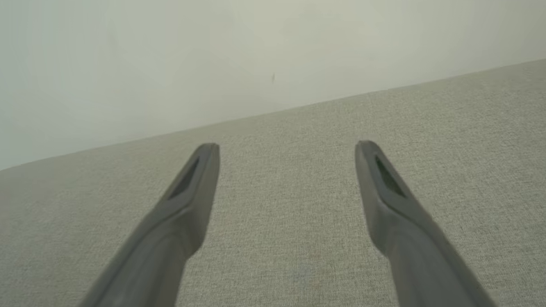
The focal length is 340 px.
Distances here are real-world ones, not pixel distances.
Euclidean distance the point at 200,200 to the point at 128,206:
12 inches
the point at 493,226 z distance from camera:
8 inches
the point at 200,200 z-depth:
4 inches
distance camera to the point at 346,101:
18 inches
